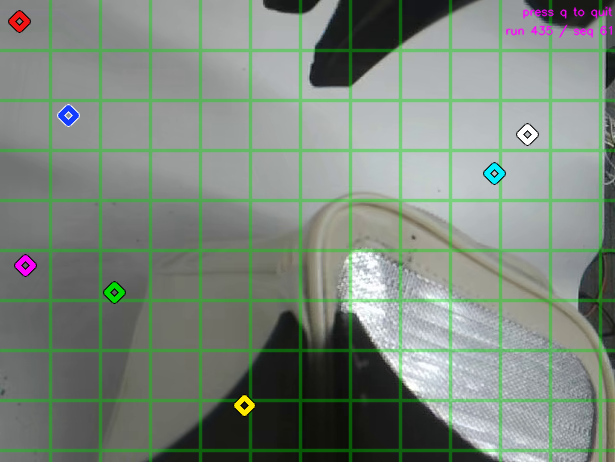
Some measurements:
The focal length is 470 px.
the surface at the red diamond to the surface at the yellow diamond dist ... 29.9 cm
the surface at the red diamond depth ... 28.3 cm
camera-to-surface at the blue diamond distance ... 27.6 cm
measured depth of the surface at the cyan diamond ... 38.0 cm
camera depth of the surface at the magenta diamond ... 24.5 cm
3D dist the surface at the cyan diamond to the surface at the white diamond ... 6.0 cm
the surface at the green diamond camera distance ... 25.5 cm
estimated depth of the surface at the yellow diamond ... 7.7 cm
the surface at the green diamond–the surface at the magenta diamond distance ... 4.5 cm
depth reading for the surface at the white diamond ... 40.8 cm
